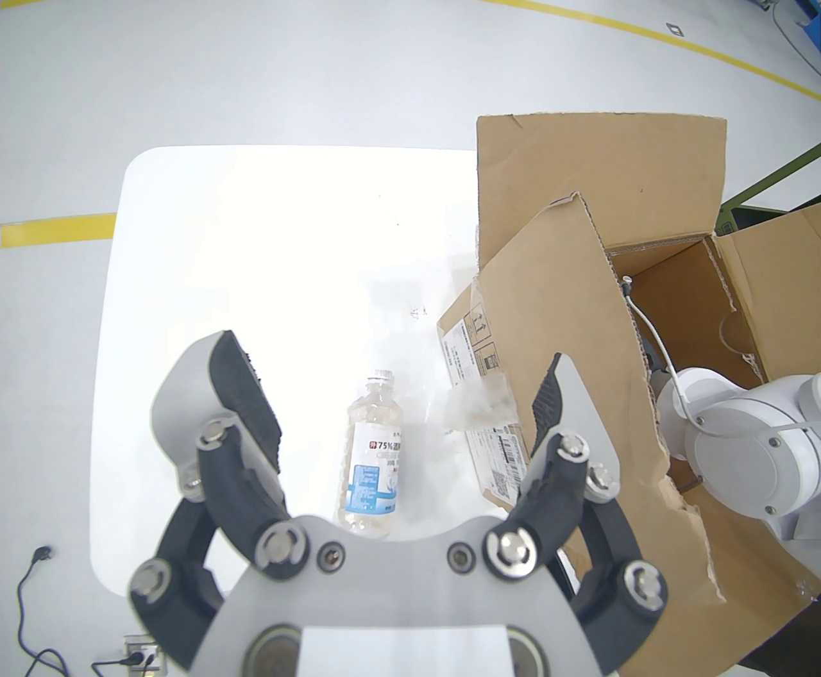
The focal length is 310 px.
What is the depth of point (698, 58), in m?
0.704
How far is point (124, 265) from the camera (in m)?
0.400
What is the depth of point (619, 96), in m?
0.609
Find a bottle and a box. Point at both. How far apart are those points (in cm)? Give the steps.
Bottle: at (374, 417), depth: about 37.6 cm
Box: at (691, 290), depth: about 35.5 cm
Gap in the image plane: about 41.9 cm
Depth gap = 37.6 - 35.5 = 2.1 cm
Straight-line distance = sqrt(gap in the image plane^2 + depth gap^2) = sqrt(41.9^2 + 2.1^2) = 42.0 cm
